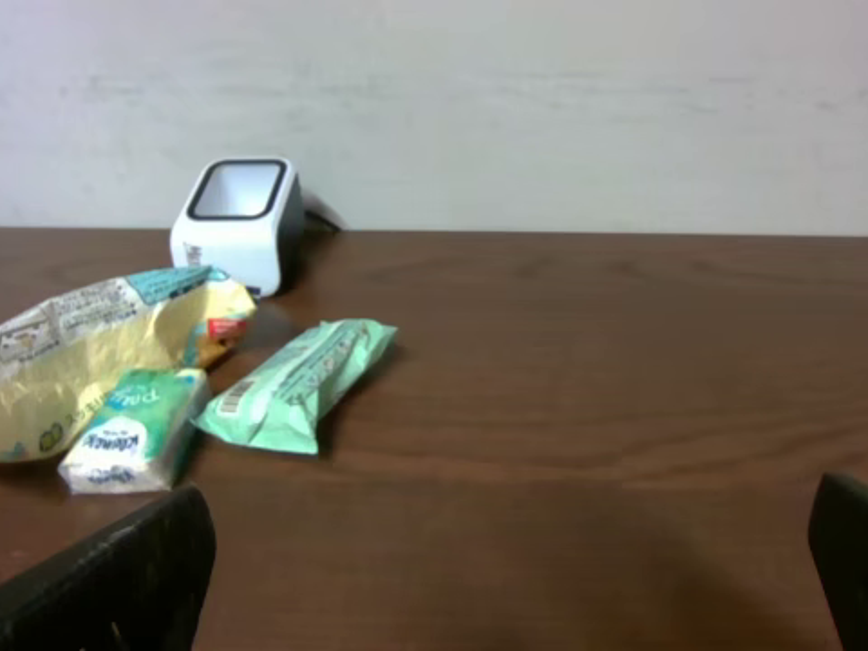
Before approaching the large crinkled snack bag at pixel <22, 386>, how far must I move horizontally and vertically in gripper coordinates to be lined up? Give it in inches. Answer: Move the gripper 10.0 in left and 3.4 in down.
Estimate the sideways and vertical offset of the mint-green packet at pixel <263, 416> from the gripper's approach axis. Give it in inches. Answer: In gripper coordinates, pointing the fingers straight at the mint-green packet at pixel <263, 416> calls for a shift of 5.3 in left and 4.4 in down.
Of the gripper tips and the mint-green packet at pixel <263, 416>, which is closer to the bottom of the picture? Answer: The gripper tips are nearer the bottom of the picture than the mint-green packet at pixel <263, 416>.
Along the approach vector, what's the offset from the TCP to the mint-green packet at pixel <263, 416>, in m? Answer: Approx. 0.203 m.
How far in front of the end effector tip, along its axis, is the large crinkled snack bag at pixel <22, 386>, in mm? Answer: 193 mm.
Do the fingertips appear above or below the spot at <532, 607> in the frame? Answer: The fingertips appear above the spot at <532, 607> in the frame.
